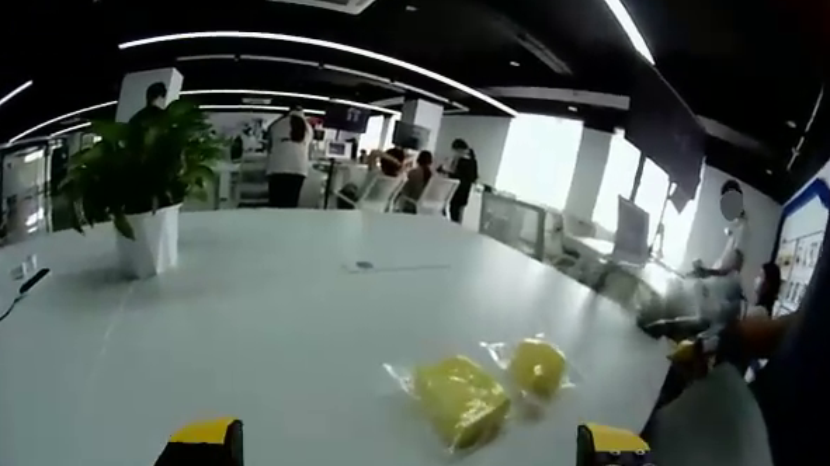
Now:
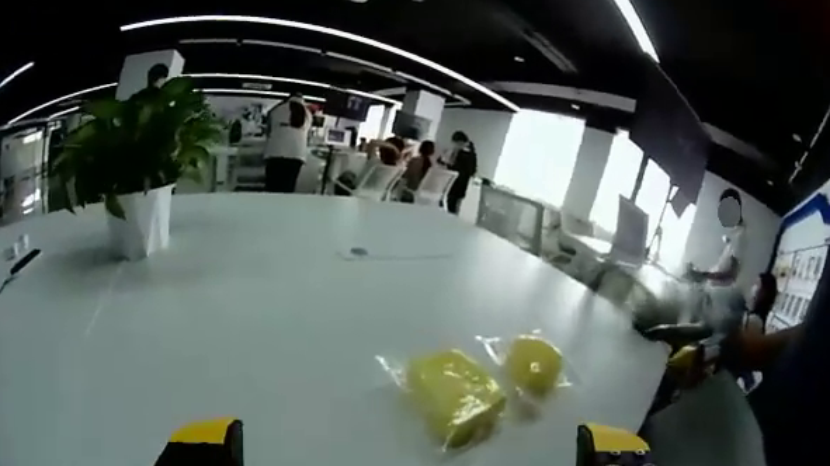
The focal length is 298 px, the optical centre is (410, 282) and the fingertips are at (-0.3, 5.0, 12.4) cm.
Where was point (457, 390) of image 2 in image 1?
[462, 394]
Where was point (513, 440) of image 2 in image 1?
[518, 440]
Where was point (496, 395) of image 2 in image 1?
[501, 397]
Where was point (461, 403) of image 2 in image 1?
[467, 406]
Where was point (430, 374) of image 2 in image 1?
[436, 380]
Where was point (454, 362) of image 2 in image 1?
[459, 368]
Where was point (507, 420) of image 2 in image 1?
[513, 421]
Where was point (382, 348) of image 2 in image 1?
[388, 357]
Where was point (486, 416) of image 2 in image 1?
[492, 418]
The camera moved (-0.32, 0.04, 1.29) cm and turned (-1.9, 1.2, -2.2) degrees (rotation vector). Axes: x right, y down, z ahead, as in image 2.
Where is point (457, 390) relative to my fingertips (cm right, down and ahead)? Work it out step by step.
In image 1: (462, 394)
Lens distortion: small
Corrected for the turn = (462, 394) rotated by (1.9, -1.2, 2.2) degrees = (451, 384)
Disparity in x = 451 - 457 = -6 px, too small to triangulate
Estimated depth ~ 27.0 cm
Right of the camera ~ 4.5 cm
Down from the camera ~ 10.4 cm
Offset = (right, down, depth) - fingertips = (4.5, 10.4, 27.0) - (-0.3, 5.0, 12.4) = (4.8, 5.4, 14.6) cm
Would closing now pinch that exact spot? no
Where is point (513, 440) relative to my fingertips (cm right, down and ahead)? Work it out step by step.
In image 1: (518, 440)
Lens distortion: too large to triangulate
Estimated depth ~ 27.2 cm
Right of the camera ~ 11.0 cm
Down from the camera ~ 16.8 cm
Offset = (right, down, depth) - fingertips = (11.0, 16.8, 27.2) - (-0.3, 5.0, 12.4) = (11.3, 11.8, 14.8) cm
Would closing now pinch that exact spot? no
